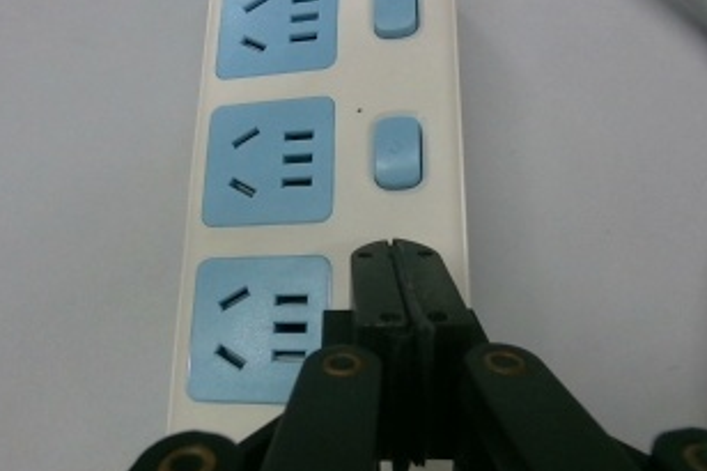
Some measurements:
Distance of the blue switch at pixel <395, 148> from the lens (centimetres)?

Its depth is about 12 cm.

